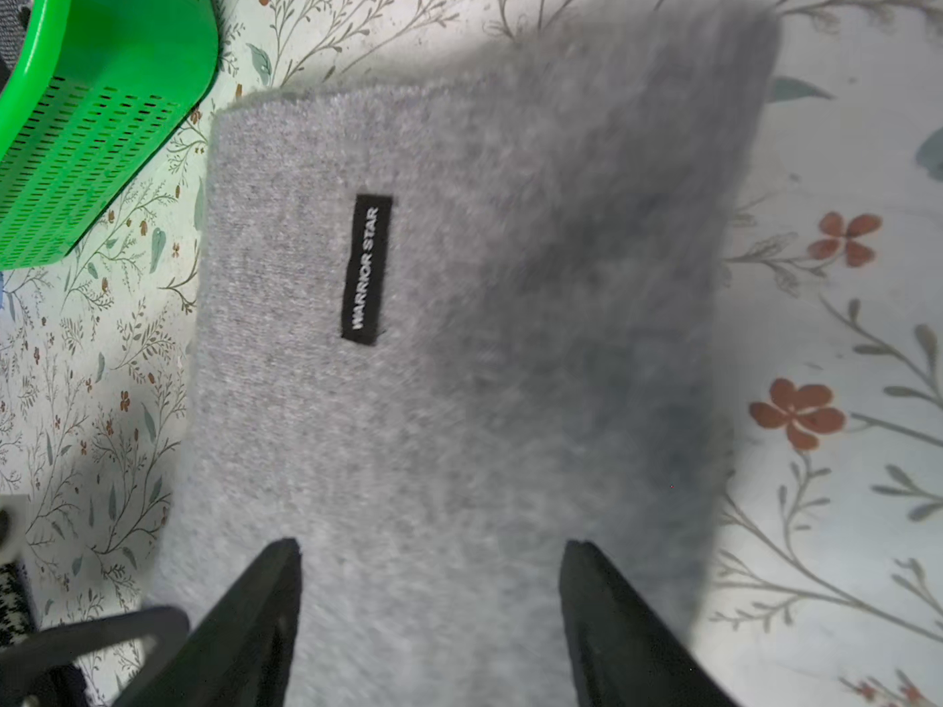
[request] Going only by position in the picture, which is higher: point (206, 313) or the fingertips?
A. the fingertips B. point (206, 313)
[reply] B
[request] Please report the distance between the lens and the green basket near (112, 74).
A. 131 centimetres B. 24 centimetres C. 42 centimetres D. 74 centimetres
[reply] B
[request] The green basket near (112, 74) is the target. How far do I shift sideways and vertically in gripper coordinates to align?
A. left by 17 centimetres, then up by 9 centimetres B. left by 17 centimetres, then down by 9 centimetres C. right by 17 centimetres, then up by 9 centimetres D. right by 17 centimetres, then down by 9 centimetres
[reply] A
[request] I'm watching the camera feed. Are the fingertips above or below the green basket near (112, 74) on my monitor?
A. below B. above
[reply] A
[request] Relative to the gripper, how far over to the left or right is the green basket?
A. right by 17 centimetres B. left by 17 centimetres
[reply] B
